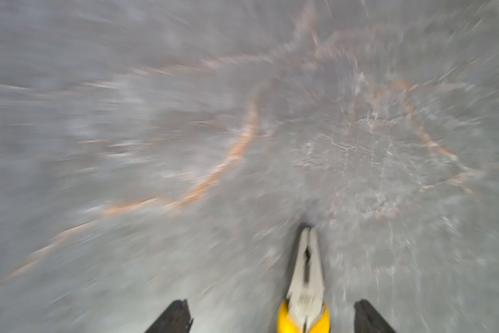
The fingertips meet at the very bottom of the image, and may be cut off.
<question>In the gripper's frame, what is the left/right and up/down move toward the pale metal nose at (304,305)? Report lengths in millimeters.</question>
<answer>Shift 23mm right and 50mm down.</answer>
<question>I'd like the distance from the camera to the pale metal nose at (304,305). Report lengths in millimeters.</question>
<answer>I'd estimate 156mm.</answer>
